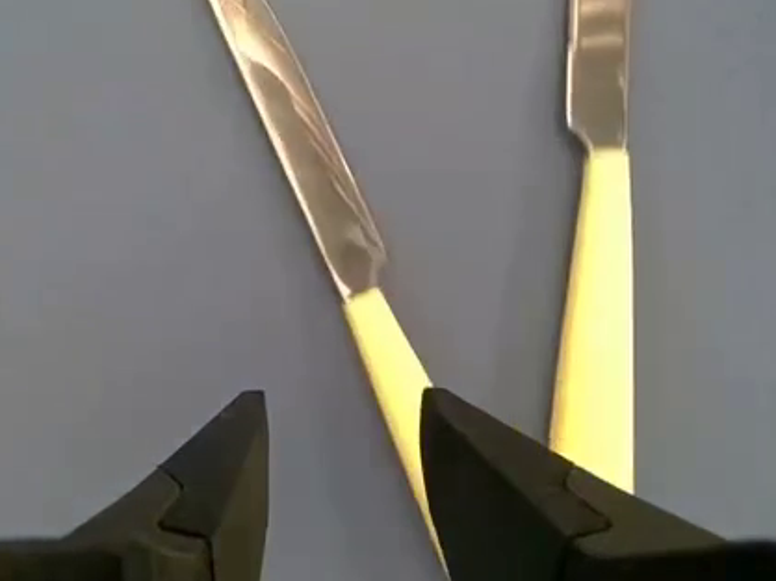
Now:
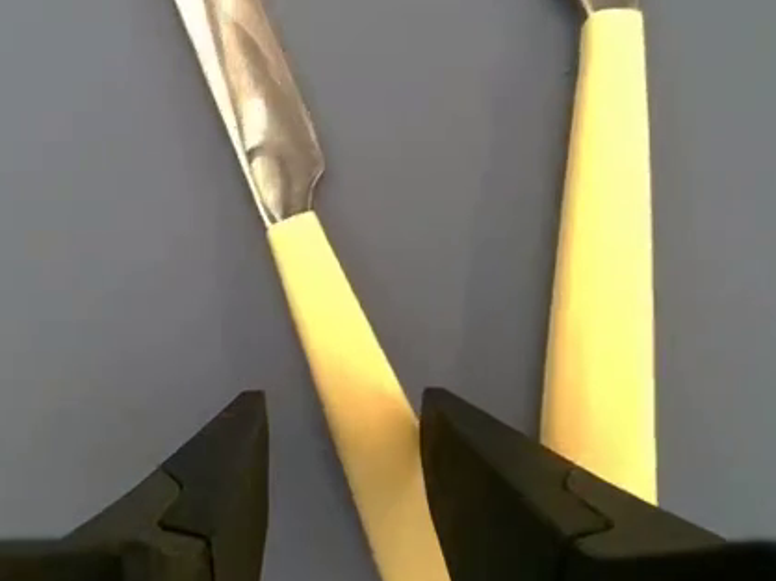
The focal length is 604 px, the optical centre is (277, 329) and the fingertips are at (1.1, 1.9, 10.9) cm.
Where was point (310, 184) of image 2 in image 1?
[376, 269]
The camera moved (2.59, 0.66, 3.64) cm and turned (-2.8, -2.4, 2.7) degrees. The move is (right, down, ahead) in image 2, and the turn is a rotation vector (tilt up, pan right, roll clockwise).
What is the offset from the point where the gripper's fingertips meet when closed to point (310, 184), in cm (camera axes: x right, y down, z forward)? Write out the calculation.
In image 1: (376, 269)
Lens distortion: small
Without the rotation = (376, 269) rotated by (2.8, 2.4, -2.7) degrees = (399, 233)
Parallax in x = 399 - 310 = 89 px
Pixels from centre = 399 - 277 = 122 px
Depth = (focal length * move right - pixels from centre * move ahead) / parallax = (604 * 2.59 - 122 * 3.64) / 89 = (1564.36 - 444.08) / 89 = 1120.28 / 89 = 12.6 cm
Right of the camera = (x - centre x) * depth / focal length = (310 - 277) * 12.6 / 604 = 0.7 cm
Down from the camera = (y - centre y) * depth / focal length = (184 - 329) * 12.6 / 604 = -3.0 cm
Offset = (right, down, depth) - fingertips = (0.7, -3.0, 12.6) - (1.1, 1.9, 10.9) = (-0.4, -4.9, 1.7) cm
Between the fingers? no
